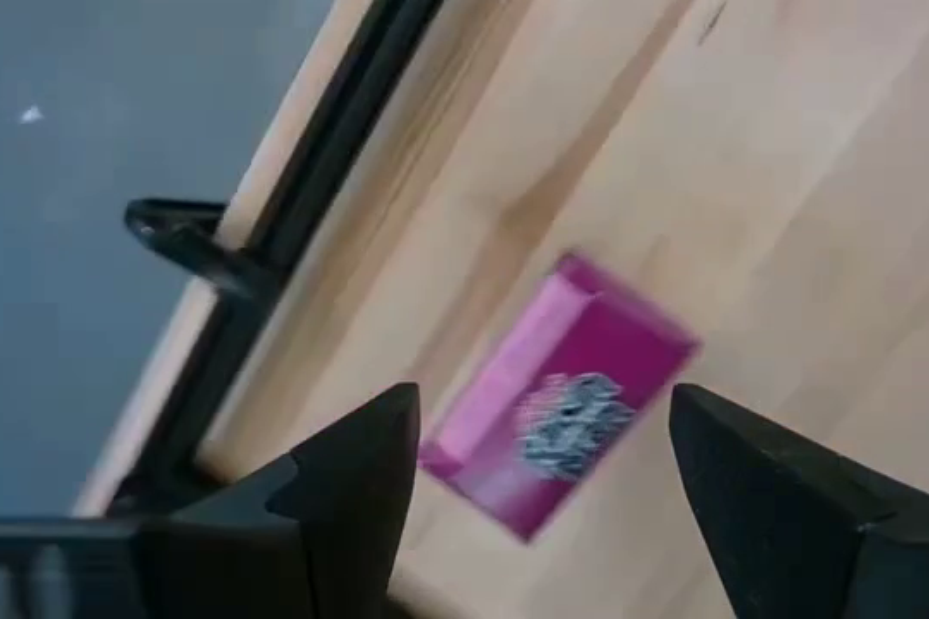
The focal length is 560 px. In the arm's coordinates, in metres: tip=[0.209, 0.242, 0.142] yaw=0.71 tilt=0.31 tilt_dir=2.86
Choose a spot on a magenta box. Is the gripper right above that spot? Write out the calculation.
Magenta box: at (592, 351)
Going straight down, the gripper lands at: (563, 381)
Offset right in the picture ~ 0.007 m
Offset up in the picture ~ 0.008 m
Picture right, in the arm's axes = (cos(yaw), sin(yaw)) = (cos(0.71), sin(0.71)) = (0.758, 0.652)
Picture up, in the arm's axes = (-sin(yaw), cos(yaw)) = (-0.652, 0.758)
Move = offset right * picture right + offset up * picture up = 0.007 * (0.758, 0.652) + 0.008 * (-0.652, 0.758) = (0.000, 0.011) m
New position = tip + move = (0.209, 0.242) + (0.000, 0.011) = (0.209, 0.253) m
Length of the move = sqrt(0.000**2 + 0.011**2) = 0.011 m
Lined up (within 0.02 m)? 0.011 < 0.02, so yes
